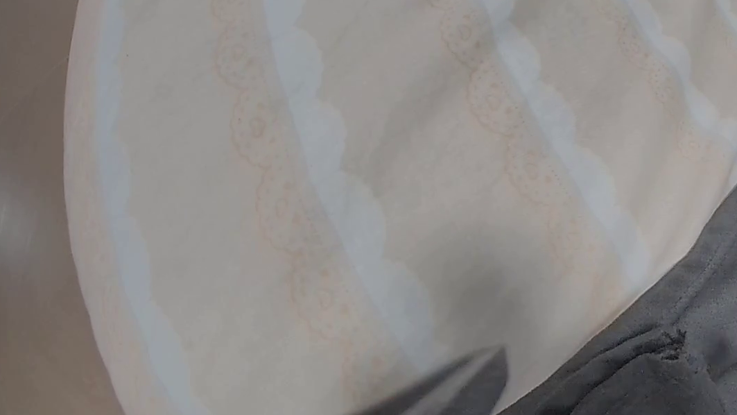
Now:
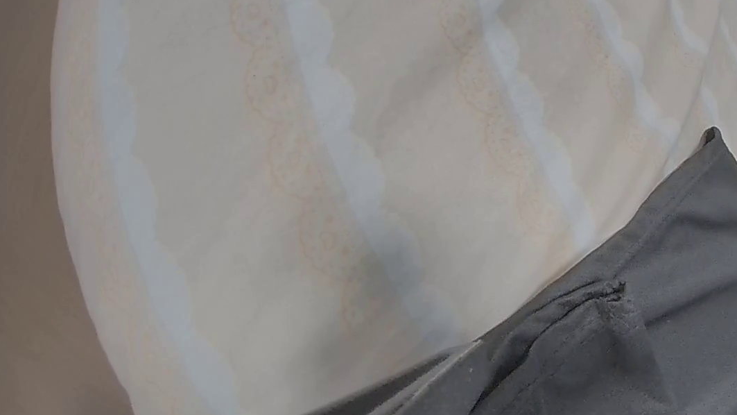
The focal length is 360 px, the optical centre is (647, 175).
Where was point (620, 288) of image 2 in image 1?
[679, 338]
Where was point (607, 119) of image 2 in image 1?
[654, 127]
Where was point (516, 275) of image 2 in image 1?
[554, 326]
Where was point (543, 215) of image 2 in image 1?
[584, 250]
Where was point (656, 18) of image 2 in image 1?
[699, 9]
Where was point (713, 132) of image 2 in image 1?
out of view
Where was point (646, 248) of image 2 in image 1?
[715, 278]
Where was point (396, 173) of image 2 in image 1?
[398, 214]
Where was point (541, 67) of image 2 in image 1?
[568, 75]
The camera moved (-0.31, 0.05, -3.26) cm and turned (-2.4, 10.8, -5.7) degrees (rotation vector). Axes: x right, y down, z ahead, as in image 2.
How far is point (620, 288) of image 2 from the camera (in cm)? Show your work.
Same point in image 1: (679, 338)
Lens distortion: too large to triangulate
Depth by eye ≈ 15.7 cm
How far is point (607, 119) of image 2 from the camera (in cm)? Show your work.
Same point in image 1: (654, 127)
Lens distortion: small
Corrected for the turn = (654, 127) rotated by (2.4, -10.8, 5.7) degrees = (591, 108)
Parallax in x = 591 - 607 = -16 px
Pixels from centre = 591 - 647 = -56 px
Depth = (focal length * move right - pixels from centre * move ahead) / parallax = (360 * (-0.31) - (-56) * (-3.26)) / (-16) = (-111.6 - 182.56) / (-16) = -294.16 / (-16) = 18.4 cm
